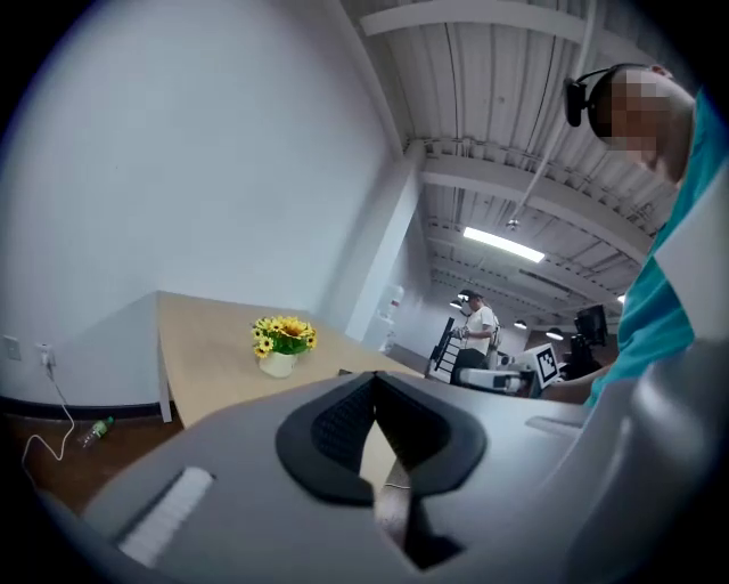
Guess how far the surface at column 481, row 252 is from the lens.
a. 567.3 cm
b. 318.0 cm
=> b
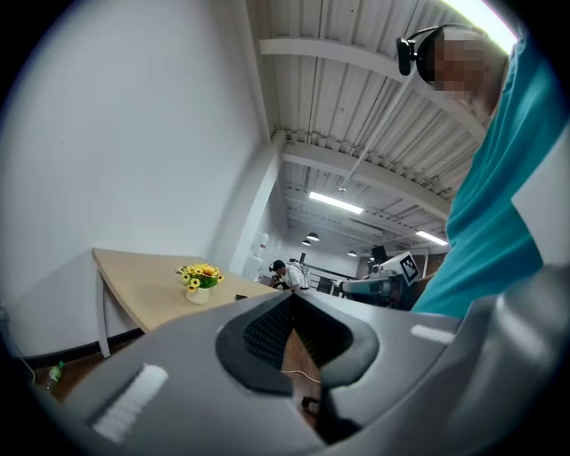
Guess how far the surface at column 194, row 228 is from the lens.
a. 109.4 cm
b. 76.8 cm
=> a
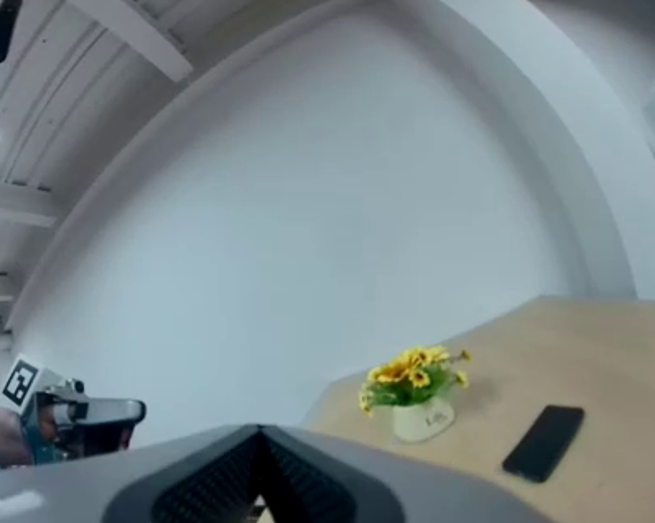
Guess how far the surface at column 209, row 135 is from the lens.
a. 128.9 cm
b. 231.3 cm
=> a
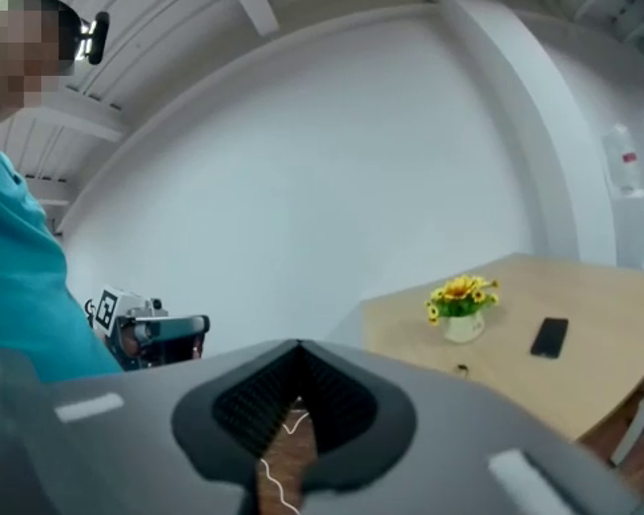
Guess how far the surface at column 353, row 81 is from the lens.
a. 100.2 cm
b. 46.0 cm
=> a
